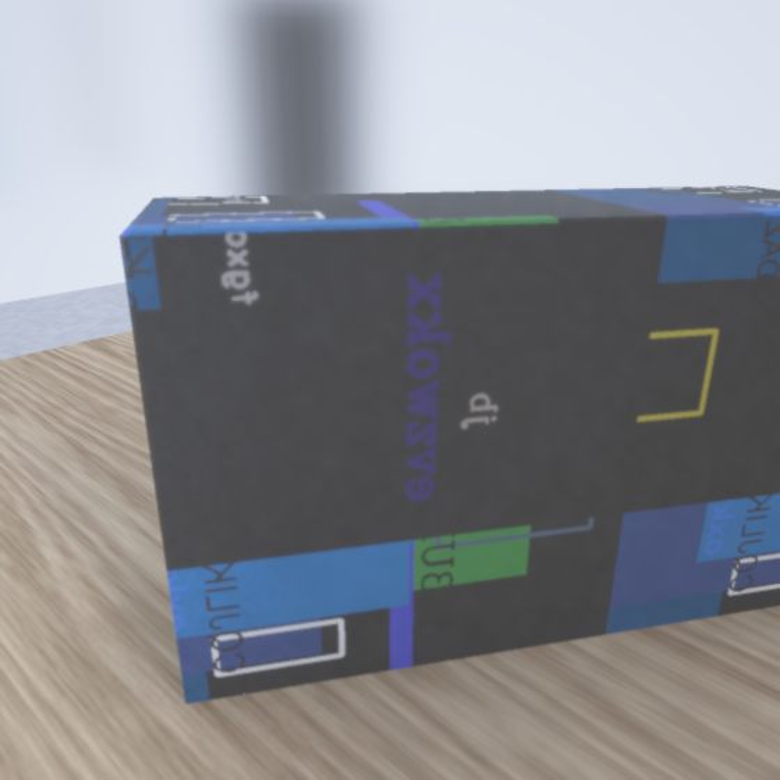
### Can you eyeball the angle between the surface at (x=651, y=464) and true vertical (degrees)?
0

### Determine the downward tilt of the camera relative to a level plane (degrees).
22

